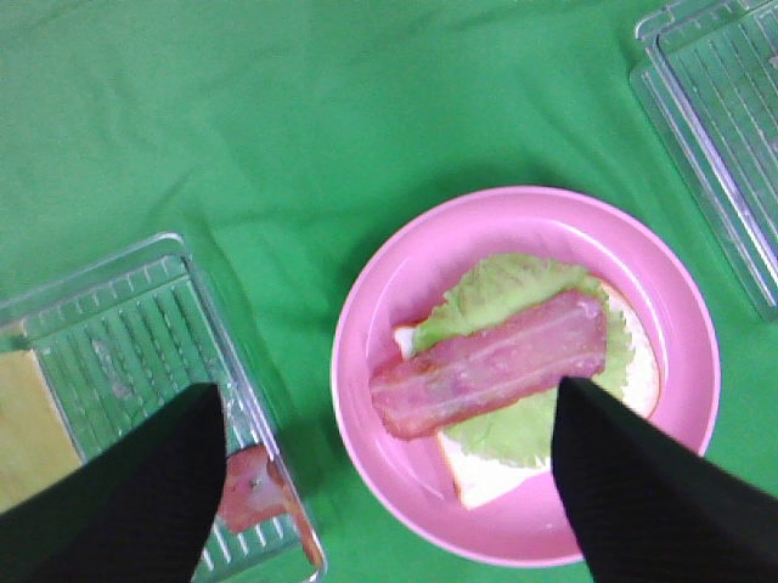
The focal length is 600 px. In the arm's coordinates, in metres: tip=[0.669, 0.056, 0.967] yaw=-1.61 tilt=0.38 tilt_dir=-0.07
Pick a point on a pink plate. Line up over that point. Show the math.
Pink plate: at (565, 225)
Spot straight below the gripper: (373, 327)
Offset right in the picture ≈ 0.110 m
Offset up in the picture ≈ 0.061 m
Picture right, in the arm's axes = (cos(yaw), sin(yaw)) = (cos(-1.61), sin(-1.61)) = (-0.039, -0.999)
Picture up, in the arm's axes = (-sin(yaw), cos(yaw)) = (0.999, -0.039)
Move = offset right × picture right + offset up × picture up = 0.110 × (-0.039, -0.999) + 0.061 × (0.999, -0.039) = (0.057, -0.112) m
New position = tip + move = (0.669, 0.056) + (0.057, -0.112) = (0.726, -0.056) m
Length of the move = √(0.057² + (-0.112)²) = 0.126 m
Already lined up (within 0.02 m)? 0.126 ≥ 0.02, so no
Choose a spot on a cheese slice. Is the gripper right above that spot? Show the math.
Cheese slice: at (39, 454)
Spot straight below the gripper: (373, 327)
Offset right in the picture ≈ -0.180 m
Offset up in the picture ≈ -0.069 m
Picture right, in the arm's axes = (cos(yaw), sin(yaw)) = (cos(-1.61), sin(-1.61)) = (-0.039, -0.999)
Picture up, in the arm's axes = (-sin(yaw), cos(yaw)) = (0.999, -0.039)
Move = offset right × picture right + offset up × picture up = -0.180 × (-0.039, -0.999) + (-0.069) × (0.999, -0.039) = (-0.062, 0.183) m
New position = tip + move = (0.669, 0.056) + (-0.062, 0.183) = (0.607, 0.239) m
Length of the move = √((-0.062)² + 0.183²) = 0.193 m
Lined up (within 0.02 m)? 0.193 ≥ 0.02, so no
